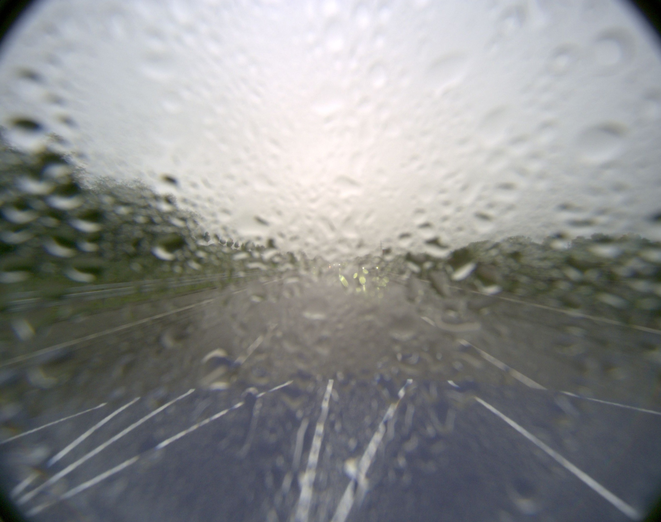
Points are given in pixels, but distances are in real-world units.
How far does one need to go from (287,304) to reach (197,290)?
27.3ft

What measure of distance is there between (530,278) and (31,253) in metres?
33.5

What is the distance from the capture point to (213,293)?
45.1 feet

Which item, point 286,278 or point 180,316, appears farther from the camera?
point 286,278

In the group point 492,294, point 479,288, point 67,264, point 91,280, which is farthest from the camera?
point 67,264

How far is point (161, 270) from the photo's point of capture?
18.6m

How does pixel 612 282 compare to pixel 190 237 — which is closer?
pixel 612 282

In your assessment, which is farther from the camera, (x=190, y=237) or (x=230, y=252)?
(x=230, y=252)

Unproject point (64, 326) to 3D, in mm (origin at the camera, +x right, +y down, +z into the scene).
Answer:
(-7857, 1854, 6829)

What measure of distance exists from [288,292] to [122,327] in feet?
24.0

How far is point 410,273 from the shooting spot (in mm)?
22185

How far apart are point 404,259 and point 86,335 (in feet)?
82.3

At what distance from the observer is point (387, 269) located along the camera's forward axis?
106 ft

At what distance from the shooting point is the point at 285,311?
26.4ft

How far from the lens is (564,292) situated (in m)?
7.50

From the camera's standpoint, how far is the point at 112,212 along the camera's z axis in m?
22.9

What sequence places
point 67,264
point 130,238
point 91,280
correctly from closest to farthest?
point 91,280 < point 67,264 < point 130,238

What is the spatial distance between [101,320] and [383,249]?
116 feet

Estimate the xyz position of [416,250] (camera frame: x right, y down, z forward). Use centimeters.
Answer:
(2816, -440, 7768)

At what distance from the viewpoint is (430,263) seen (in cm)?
1912

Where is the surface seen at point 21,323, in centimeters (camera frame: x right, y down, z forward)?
(-901, 174, 674)

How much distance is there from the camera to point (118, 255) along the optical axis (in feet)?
92.1

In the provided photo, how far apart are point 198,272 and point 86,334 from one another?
18.9m
